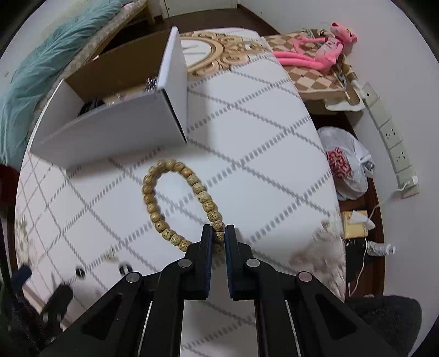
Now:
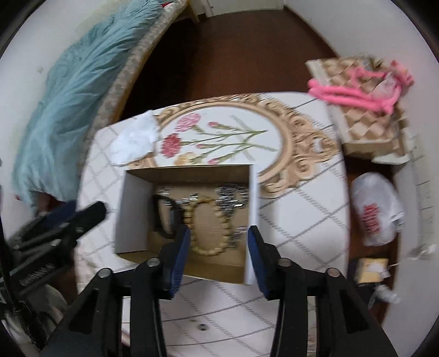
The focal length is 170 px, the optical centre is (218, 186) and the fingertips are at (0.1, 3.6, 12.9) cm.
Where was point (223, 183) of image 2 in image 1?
[152, 77]
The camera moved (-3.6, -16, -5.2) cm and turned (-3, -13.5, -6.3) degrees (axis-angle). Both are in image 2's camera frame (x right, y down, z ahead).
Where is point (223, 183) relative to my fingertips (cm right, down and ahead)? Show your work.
Match in image 1: (152, 77)
Lens distortion: too large to triangulate
Depth by eye: about 23.8 cm
Right of the camera = (x - centre x) * depth / focal length = (223 - 218) * 23.8 / 170 = 0.7 cm
Down from the camera = (y - centre y) * depth / focal length = (183 - 186) * 23.8 / 170 = -0.4 cm
Offset = (right, down, depth) - fingertips = (0.7, -0.4, 23.8) - (0.1, 3.6, 12.9) = (0.6, -4.0, 10.9) cm
Between the fingers? no
